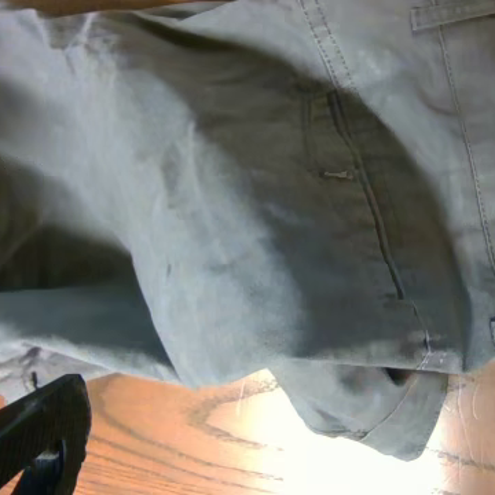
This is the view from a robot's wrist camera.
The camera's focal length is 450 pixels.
distance from camera to the grey cloth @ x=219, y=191? Use centimeters. A rough figure will do. Say it as you would aloud.
eighteen centimetres
What horizontal-and-vertical displacement aligns the gripper with the grey cloth? Use centimeters. A rough figure will do. Say it as you would aloud.
three centimetres left, then two centimetres up
